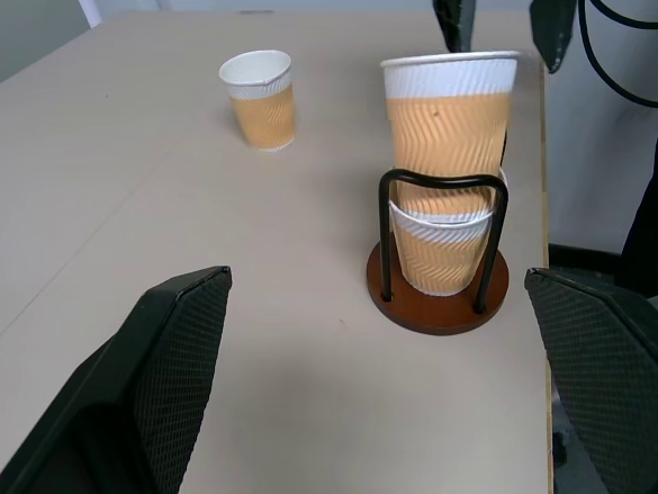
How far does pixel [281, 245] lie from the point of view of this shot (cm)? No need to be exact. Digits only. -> 37
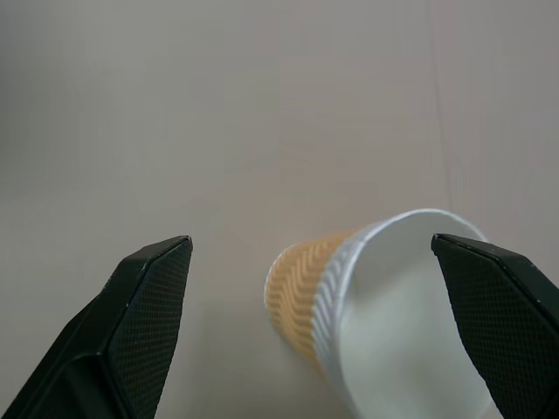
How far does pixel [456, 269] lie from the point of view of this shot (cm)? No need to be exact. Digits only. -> 9
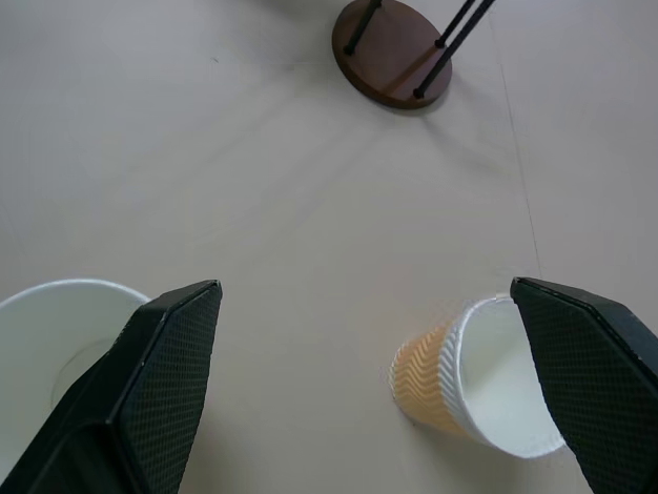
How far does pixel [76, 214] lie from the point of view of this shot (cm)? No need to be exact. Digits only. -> 23
